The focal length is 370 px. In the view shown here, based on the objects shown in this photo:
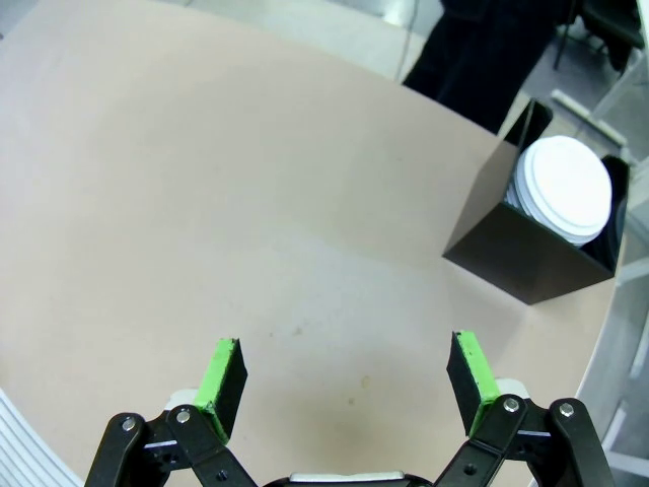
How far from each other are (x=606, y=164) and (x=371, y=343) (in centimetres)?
27.4

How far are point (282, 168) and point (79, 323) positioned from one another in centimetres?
28.6

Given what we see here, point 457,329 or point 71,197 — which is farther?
point 71,197

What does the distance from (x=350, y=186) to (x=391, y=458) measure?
0.27 meters

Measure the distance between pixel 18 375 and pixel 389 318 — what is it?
1.485 feet

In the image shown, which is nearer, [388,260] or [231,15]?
[388,260]

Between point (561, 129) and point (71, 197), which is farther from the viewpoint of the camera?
point (561, 129)

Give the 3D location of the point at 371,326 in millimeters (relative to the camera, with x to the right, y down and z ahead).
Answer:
(44, 70, 341)

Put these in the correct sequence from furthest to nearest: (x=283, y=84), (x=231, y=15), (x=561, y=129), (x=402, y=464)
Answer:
(x=231, y=15) > (x=561, y=129) > (x=283, y=84) > (x=402, y=464)

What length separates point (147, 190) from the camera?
1.252ft

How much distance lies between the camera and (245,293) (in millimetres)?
351

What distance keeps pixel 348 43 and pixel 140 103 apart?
141.0cm

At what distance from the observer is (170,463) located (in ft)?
0.29

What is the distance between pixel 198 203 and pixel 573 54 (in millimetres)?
2248

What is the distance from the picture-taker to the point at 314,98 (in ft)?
1.34

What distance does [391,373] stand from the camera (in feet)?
1.08

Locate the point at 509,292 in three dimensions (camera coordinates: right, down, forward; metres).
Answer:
(0.187, 0.041, 0.343)

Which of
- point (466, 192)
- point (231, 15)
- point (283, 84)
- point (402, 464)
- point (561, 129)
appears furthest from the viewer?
point (231, 15)

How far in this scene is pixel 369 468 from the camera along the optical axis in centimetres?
30.6

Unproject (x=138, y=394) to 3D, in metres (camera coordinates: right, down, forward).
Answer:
(-0.191, 0.145, 0.325)

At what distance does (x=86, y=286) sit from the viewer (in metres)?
0.35

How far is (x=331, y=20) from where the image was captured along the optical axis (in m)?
1.58

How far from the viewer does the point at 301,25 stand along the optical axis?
157.3cm
